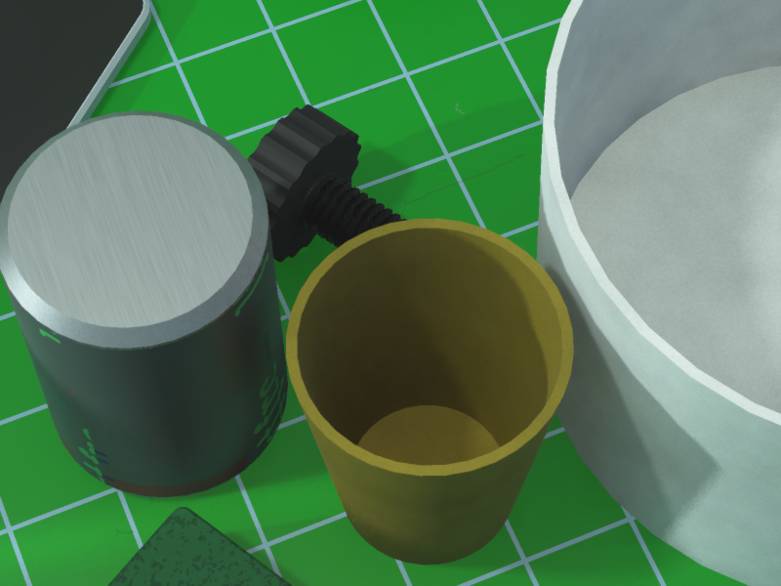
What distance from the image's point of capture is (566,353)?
1.928 feet

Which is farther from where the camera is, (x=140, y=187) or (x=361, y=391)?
(x=361, y=391)

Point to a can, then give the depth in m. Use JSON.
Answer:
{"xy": [147, 300], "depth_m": 0.579}

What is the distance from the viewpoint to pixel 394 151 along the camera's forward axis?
72.9 cm

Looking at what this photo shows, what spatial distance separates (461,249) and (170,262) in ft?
0.27

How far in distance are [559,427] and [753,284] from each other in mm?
79

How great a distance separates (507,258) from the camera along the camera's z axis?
60.5 cm

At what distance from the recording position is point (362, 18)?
754 millimetres

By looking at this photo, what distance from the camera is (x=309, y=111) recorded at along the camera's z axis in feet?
2.26

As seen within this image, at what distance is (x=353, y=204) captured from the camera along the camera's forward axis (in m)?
0.68

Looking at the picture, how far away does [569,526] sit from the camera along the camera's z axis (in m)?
0.67

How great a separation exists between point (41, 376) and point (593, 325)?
0.522ft

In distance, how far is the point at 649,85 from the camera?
28.14 inches

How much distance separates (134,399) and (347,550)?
0.311 ft

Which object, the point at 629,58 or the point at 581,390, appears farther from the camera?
the point at 629,58

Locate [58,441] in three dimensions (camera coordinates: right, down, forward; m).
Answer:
(-0.103, 0.046, 0.681)

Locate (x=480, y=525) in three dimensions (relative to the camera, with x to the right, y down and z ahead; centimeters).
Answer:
(2.6, 6.7, 63.3)
